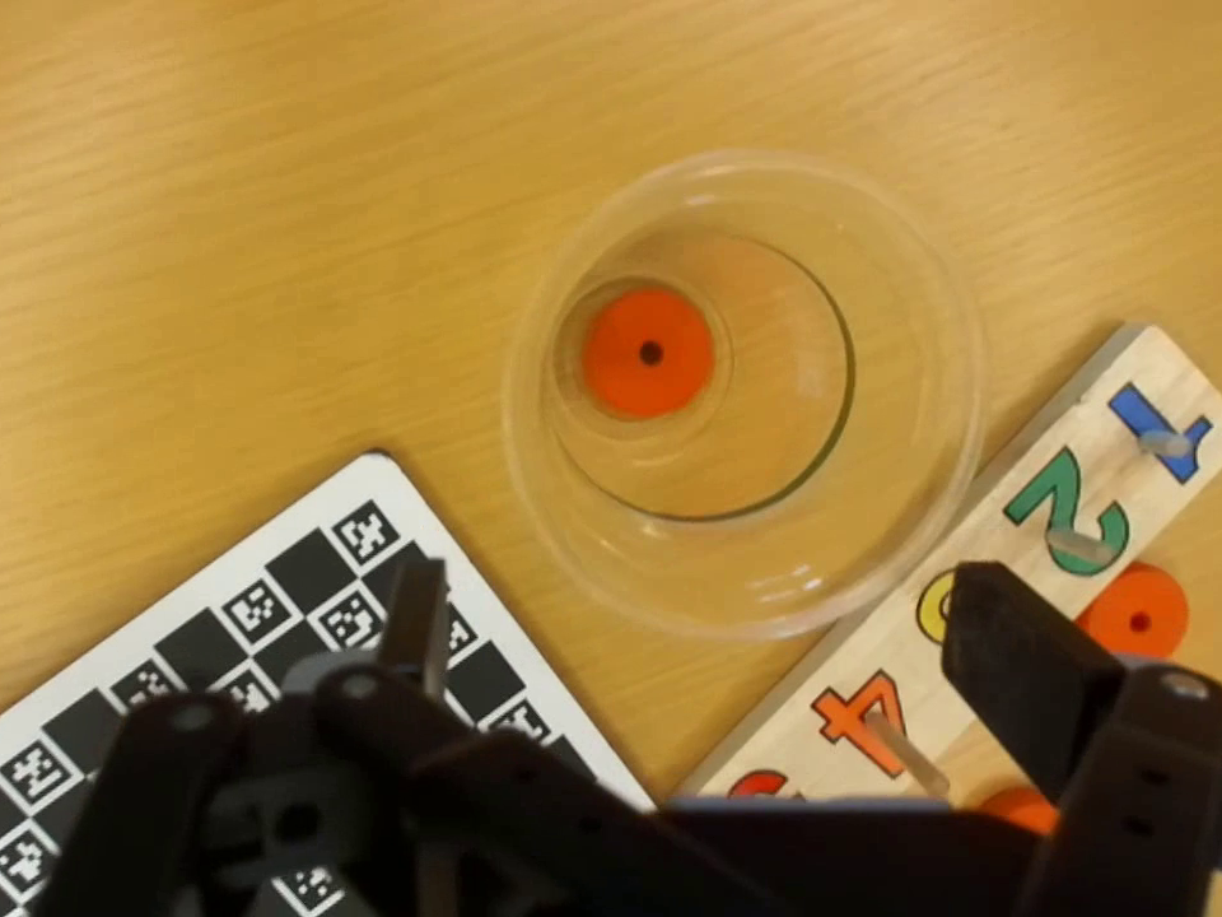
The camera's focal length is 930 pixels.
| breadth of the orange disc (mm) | 41 |
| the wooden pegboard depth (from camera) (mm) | 291 |
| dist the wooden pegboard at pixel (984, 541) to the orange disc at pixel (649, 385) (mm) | 116 |
